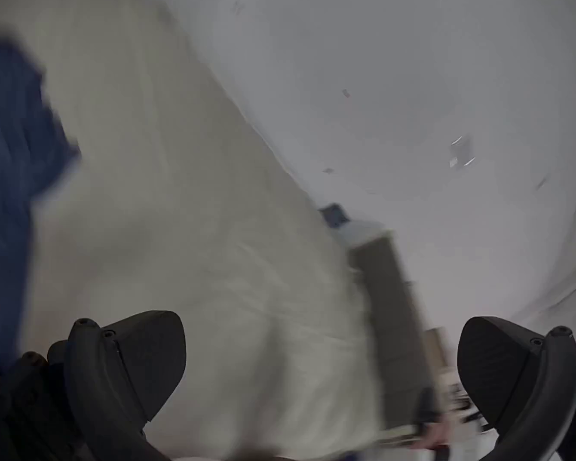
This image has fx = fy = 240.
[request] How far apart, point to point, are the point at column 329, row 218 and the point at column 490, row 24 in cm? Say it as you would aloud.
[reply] One hundred fifty-four centimetres.
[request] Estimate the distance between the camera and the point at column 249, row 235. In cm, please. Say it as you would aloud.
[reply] Sixty-eight centimetres.
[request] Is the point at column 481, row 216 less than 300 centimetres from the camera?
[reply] Yes.
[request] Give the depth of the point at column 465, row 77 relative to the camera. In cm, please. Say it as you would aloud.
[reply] Eighty-six centimetres.
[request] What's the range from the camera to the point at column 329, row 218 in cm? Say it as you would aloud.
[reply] One hundred fifty-nine centimetres.
